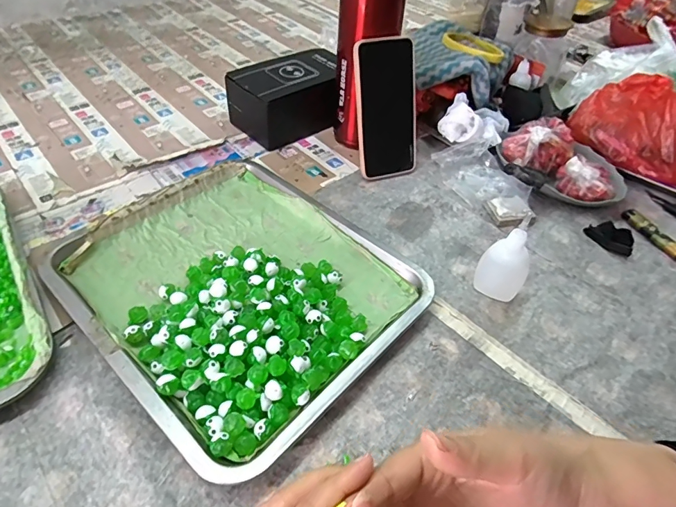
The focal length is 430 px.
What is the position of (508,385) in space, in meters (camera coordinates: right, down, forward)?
(0.144, 0.111, 0.363)

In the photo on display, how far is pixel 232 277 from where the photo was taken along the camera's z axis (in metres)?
0.400

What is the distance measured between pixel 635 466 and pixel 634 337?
0.660 feet

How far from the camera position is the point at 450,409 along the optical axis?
0.347m

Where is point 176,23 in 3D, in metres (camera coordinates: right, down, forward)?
(-0.328, -0.468, 0.874)

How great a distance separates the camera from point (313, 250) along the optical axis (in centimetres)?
46.3

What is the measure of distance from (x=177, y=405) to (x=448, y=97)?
524mm

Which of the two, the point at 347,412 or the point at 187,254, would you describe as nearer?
the point at 347,412

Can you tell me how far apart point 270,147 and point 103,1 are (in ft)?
5.466

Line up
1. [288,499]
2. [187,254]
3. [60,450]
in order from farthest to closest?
[187,254], [60,450], [288,499]

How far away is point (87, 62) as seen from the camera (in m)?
0.735

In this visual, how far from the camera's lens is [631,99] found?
54.6 cm

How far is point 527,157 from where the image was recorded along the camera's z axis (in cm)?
54.8

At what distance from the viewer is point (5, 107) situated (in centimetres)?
62.1

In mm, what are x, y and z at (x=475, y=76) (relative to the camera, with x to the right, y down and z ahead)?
(190, -245, 597)

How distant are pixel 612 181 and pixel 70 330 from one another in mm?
619

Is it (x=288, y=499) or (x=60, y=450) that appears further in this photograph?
(x=60, y=450)

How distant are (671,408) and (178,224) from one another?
49.6 cm

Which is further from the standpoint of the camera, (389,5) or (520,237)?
(389,5)

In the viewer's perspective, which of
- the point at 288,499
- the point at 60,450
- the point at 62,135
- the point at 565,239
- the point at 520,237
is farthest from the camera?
the point at 62,135

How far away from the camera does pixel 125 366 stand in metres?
0.337

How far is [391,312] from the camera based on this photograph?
40.5 centimetres

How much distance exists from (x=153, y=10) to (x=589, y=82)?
85.5 cm
